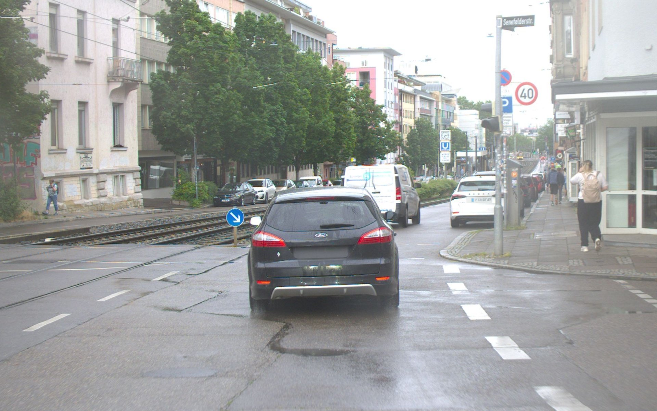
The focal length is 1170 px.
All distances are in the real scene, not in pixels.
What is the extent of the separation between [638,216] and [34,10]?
35.3 meters

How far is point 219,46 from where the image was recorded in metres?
70.1

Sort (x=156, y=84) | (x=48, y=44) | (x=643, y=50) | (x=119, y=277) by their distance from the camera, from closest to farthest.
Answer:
(x=119, y=277) → (x=643, y=50) → (x=48, y=44) → (x=156, y=84)

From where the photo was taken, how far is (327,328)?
12.9 metres

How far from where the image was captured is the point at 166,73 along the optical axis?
6883 cm

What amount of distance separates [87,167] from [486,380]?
4769cm

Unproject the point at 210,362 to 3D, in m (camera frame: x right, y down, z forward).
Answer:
(-1.03, 1.43, 10.47)

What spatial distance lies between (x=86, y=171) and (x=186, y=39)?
1831 cm

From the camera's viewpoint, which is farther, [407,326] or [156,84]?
[156,84]

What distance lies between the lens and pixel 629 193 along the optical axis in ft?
73.4

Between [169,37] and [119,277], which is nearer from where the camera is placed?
[119,277]

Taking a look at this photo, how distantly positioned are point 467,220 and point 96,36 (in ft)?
95.9

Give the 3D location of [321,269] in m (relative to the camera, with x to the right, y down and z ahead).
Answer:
(-0.05, 0.74, 12.98)

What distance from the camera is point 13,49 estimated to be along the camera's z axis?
42.2 m

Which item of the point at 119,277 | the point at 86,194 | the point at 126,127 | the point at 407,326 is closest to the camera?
the point at 407,326

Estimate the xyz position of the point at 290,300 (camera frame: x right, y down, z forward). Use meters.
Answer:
(-0.41, 1.10, 13.09)

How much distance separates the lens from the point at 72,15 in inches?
2102

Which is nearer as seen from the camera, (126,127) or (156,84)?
(126,127)

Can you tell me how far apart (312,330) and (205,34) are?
58.8 metres

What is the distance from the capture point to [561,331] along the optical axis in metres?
12.0

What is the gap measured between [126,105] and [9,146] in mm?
15937

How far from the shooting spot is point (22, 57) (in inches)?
1704

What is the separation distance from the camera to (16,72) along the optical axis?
42.9 metres
